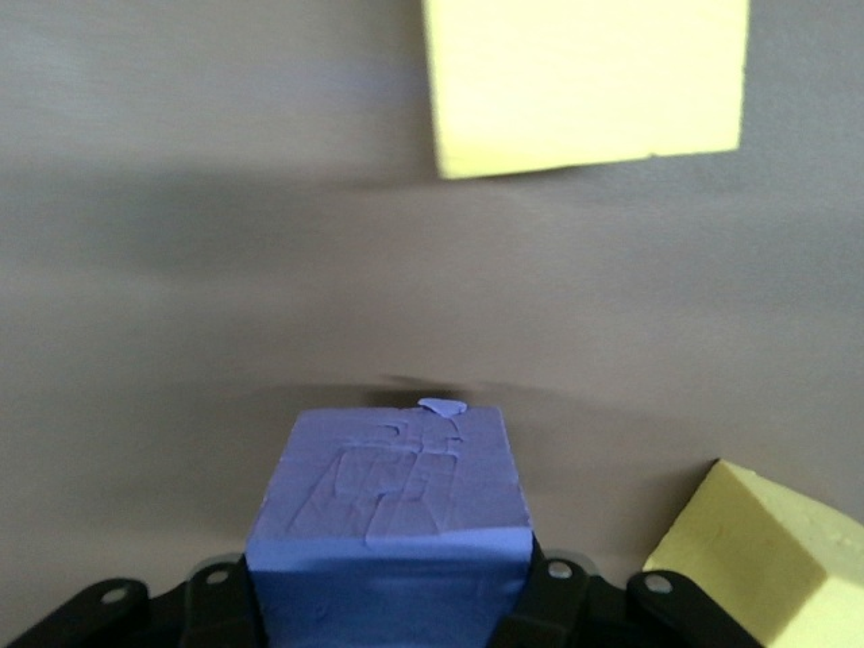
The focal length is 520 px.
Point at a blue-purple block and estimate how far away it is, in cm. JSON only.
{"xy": [392, 533], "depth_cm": 11.3}
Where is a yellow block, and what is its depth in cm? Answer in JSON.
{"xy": [547, 84], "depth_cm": 10.0}
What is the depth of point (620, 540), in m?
0.21
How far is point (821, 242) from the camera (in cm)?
17.1
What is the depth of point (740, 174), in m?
0.16
